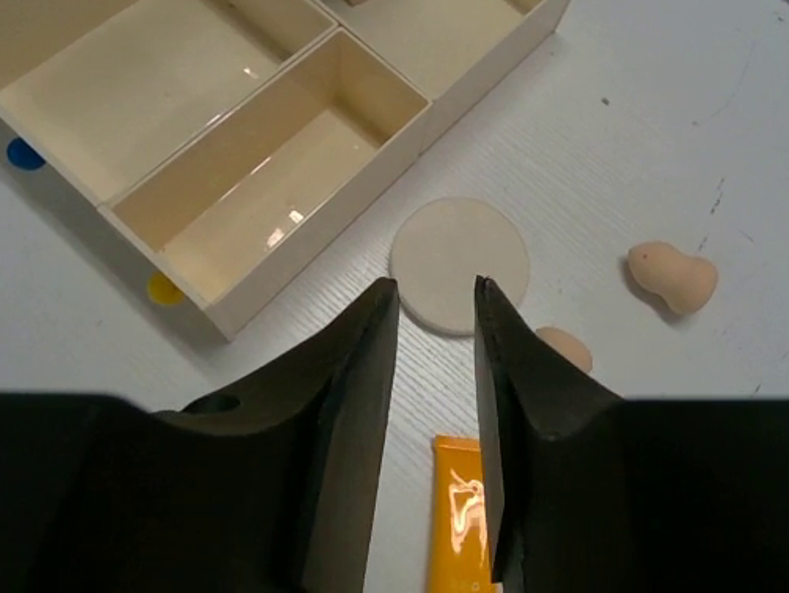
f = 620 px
### What's the fingertip-to-target distance if the target is the orange tube located at <461, 523>? A rough figure will do. Spell it out.
nine inches

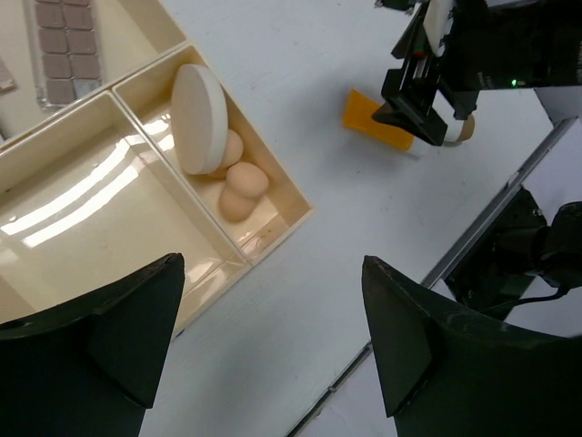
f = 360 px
### What's the fingertip-to-target distance if the target is the grey-brown palette located at <64, 44>? A rough figure will do. Spell it out.
eleven inches

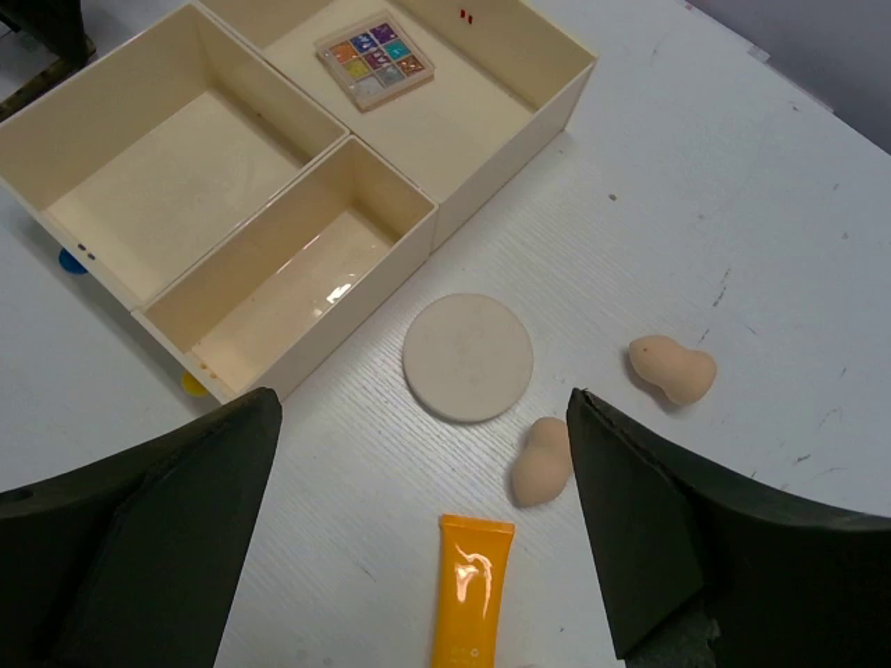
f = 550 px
### What's the fingertip-to-target distance if the target is the orange tube located at <471, 613>? A rough figure will do. Spell it out.
nine inches

